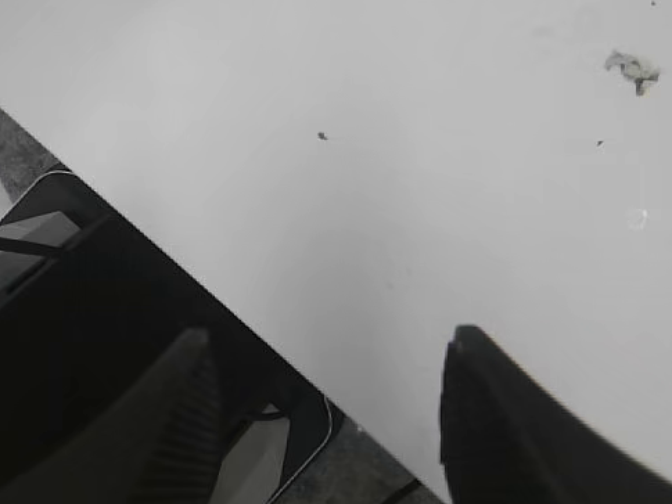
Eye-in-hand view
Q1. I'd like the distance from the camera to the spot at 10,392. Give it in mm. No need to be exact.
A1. From where the picture was taken, the spot at 10,392 is about 561 millimeters away.

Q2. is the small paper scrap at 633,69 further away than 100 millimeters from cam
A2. yes

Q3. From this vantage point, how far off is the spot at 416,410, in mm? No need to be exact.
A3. Looking through the camera, the spot at 416,410 is about 318 millimeters away.

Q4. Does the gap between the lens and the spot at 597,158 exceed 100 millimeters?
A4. yes

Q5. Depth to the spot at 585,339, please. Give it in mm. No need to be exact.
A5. The distance between the lens and the spot at 585,339 is 313 millimeters.

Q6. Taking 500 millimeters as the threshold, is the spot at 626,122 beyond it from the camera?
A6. no

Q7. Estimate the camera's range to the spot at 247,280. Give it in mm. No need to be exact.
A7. The image puts the spot at 247,280 at a depth of 314 millimeters.

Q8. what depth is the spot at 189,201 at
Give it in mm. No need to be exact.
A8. Relative to the camera, the spot at 189,201 sits at a depth of 311 millimeters.

